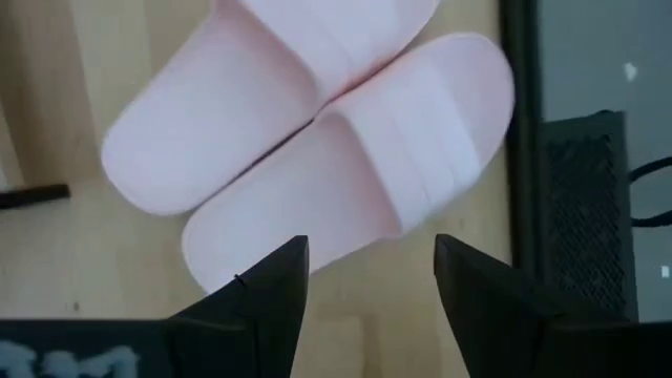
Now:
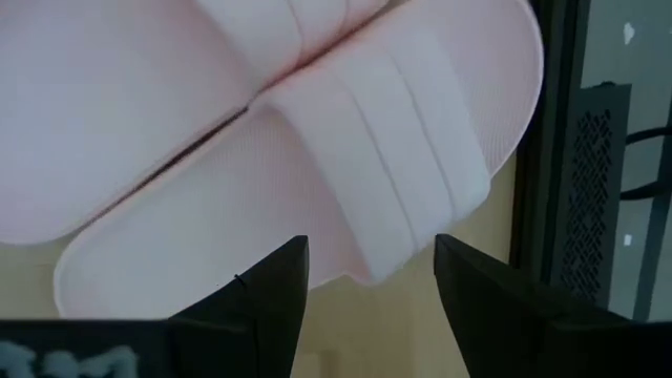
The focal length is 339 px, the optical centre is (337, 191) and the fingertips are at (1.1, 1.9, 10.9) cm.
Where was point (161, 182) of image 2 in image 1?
[256, 171]
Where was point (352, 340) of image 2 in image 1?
[386, 304]
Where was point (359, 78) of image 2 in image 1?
[389, 95]
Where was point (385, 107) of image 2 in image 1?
[407, 115]
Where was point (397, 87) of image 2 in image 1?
[413, 103]
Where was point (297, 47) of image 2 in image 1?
[347, 76]
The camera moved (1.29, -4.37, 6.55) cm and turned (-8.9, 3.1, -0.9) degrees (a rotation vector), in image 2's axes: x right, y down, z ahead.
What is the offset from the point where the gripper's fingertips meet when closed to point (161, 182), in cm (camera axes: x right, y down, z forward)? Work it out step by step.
In image 1: (256, 171)
Lens distortion: small
With the camera's turn undone = (256, 171) rotated by (8.9, -3.1, 0.9) degrees = (235, 115)
Parallax in x = 235 - 161 = 74 px
Pixels from centre = 235 - 337 = -102 px
Depth = (focal length × move right - pixels from centre × move ahead) / parallax = (339 × 1.29 - (-102) × 6.55) / 74 = (437.31 - (-668.1)) / 74 = 1105.41 / 74 = 14.9 cm
Right of the camera = (x - centre x) × depth / focal length = (161 - 337) × 14.9 / 339 = -7.7 cm
Down from the camera = (y - centre y) × depth / focal length = (182 - 191) × 14.9 / 339 = -0.4 cm
From the fingertips = (right, down, depth) - fingertips = (-7.7, -0.4, 14.9) - (1.1, 1.9, 10.9) = (-8.8, -2.3, 4.0) cm
Between the fingers? no
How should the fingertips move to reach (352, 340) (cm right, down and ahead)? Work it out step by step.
In image 1: (386, 304)
Lens distortion: small
With the camera's turn undone = (386, 304) rotated by (8.9, -3.1, 0.9) degrees = (365, 248)
Parallax in y = 248 - 340 = -92 px
Pixels from centre = 248 - 191 = 57 px
Depth = (focal length × move down - pixels from centre × move ahead) / parallax = (339 × (-4.37) - 57 × 6.55) / (-92) = (-1481.43 - 373.35) / (-92) = -1854.78 / (-92) = 20.2 cm
Right of the camera = (x - centre x) × depth / focal length = (352 - 337) × 20.2 / 339 = 0.9 cm
Down from the camera = (y - centre y) × depth / focal length = (340 - 191) × 20.2 / 339 = 8.9 cm
From the fingertips = (right, down, depth) - fingertips = (0.9, 8.9, 20.2) - (1.1, 1.9, 10.9) = (-0.2, 7.0, 9.3) cm
Between the fingers? no
